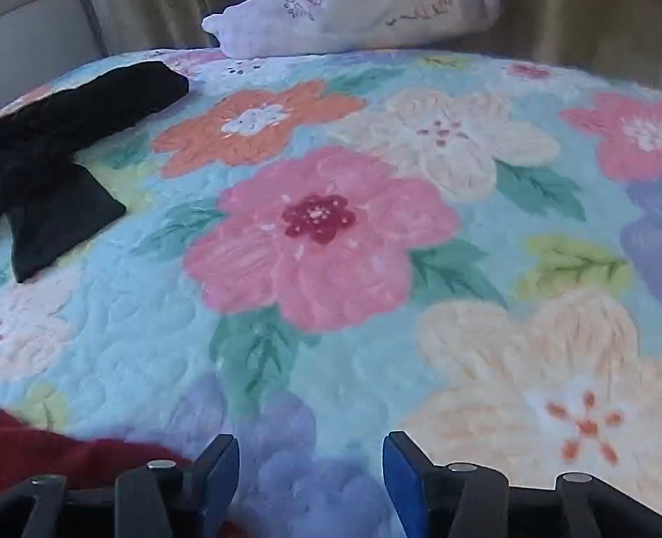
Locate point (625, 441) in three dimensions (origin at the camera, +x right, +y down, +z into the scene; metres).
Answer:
(0.107, 0.059, 0.160)

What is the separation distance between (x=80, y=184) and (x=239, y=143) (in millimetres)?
153

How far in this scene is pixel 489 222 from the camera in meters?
0.26

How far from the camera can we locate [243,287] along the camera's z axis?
266mm

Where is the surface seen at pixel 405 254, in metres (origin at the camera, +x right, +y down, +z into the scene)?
(0.036, -0.007, 0.255)

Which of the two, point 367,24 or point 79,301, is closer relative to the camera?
point 79,301

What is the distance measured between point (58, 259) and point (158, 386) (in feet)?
0.57

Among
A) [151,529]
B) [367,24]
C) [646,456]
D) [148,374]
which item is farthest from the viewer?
[367,24]

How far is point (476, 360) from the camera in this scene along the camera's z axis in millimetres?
202

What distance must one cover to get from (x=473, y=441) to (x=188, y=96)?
1.539ft

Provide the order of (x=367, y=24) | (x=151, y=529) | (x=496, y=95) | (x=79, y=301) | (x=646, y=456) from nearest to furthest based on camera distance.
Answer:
1. (x=151, y=529)
2. (x=646, y=456)
3. (x=79, y=301)
4. (x=496, y=95)
5. (x=367, y=24)

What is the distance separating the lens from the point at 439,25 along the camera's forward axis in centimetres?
50.7

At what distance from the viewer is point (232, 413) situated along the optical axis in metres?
0.21

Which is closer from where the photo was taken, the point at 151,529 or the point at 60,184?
the point at 151,529

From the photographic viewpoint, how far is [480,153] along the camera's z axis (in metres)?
0.30

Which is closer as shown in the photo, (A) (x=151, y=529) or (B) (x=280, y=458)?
(A) (x=151, y=529)

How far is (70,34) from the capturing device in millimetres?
1064

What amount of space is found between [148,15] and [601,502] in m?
1.23

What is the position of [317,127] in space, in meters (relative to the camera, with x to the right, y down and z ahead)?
(-0.009, -0.104, 0.376)

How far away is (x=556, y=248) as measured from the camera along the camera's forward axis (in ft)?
0.77

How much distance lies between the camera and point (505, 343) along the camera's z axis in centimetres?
20.5

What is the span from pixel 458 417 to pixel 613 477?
0.06 meters

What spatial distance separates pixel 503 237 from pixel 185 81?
40.2 cm
